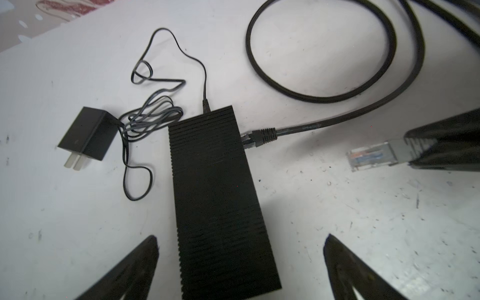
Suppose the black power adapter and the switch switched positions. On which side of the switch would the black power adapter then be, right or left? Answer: right
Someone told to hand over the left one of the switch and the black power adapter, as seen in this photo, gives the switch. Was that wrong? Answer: yes
